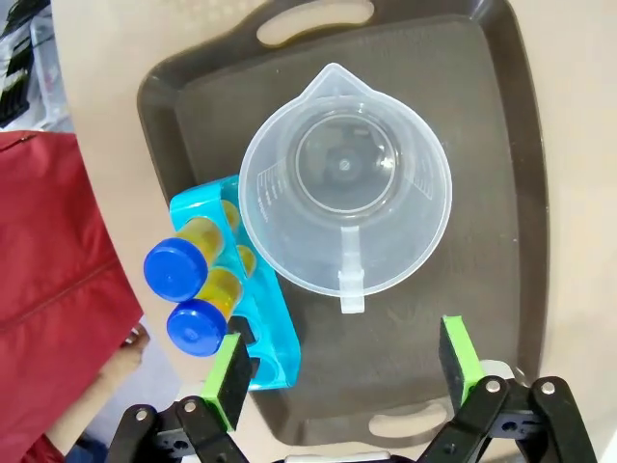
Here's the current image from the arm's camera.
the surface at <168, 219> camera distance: 28.9cm
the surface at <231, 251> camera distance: 22.8cm
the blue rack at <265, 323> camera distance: 25.1cm
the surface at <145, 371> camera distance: 159.7cm
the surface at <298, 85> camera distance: 24.0cm
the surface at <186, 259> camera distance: 17.0cm
